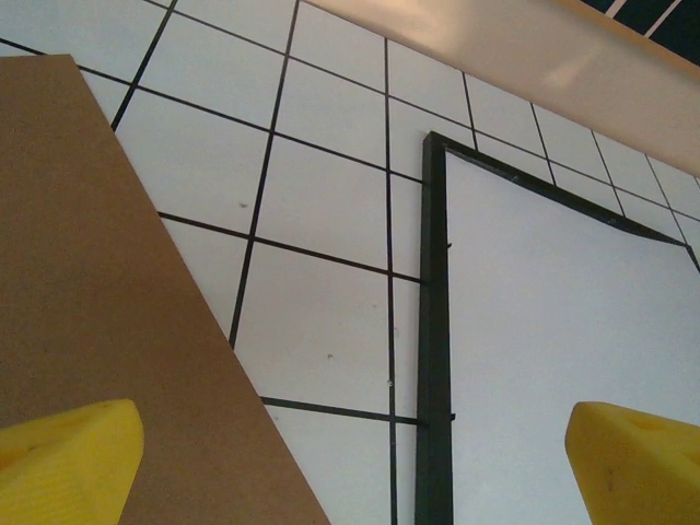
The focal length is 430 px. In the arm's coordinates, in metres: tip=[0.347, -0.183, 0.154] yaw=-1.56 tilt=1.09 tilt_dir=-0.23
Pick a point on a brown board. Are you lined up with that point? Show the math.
Brown board: pixel (88, 273)
Going straight down, the gripper lands at: (226, 488)
Offset right in the image ≈ -0.087 m
Offset up in the image ≈ 0.096 m
Image right, in the arm's axes = (cos(yaw), sin(yaw)) = (cos(-1.56), sin(-1.56)) = (0.011, -1.000)
Image up, in the arm's axes = (-sin(yaw), cos(yaw)) = (1.000, 0.011)
Move = offset right × image right + offset up × image up = -0.087 × (0.011, -1.000) + 0.096 × (1.000, 0.011) = (0.095, 0.088) m
Goal = tip + move = (0.347, -0.183) + (0.095, 0.088) = (0.442, -0.095) m
Distance to move = √(0.095² + 0.088²) = 0.129 m
Lined up (within 0.02 m)? 0.129 ≥ 0.02, so no
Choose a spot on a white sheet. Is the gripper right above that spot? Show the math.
White sheet: pixel (558, 328)
Going straight down, the gripper lands at: (226, 488)
Offset right in the image ≈ 0.245 m
Offset up in the image ≈ 0.124 m
Image right, in the arm's axes = (cos(yaw), sin(yaw)) = (cos(-1.56), sin(-1.56)) = (0.011, -1.000)
Image up, in the arm's axes = (-sin(yaw), cos(yaw)) = (1.000, 0.011)
Move = offset right × image right + offset up × image up = 0.245 × (0.011, -1.000) + 0.124 × (1.000, 0.011) = (0.127, -0.244) m
Goal = tip + move = (0.347, -0.183) + (0.127, -0.244) = (0.474, -0.427) m
Distance to move = √(0.127² + (-0.244)²) = 0.275 m
Lined up (within 0.02 m)? 0.275 ≥ 0.02, so no
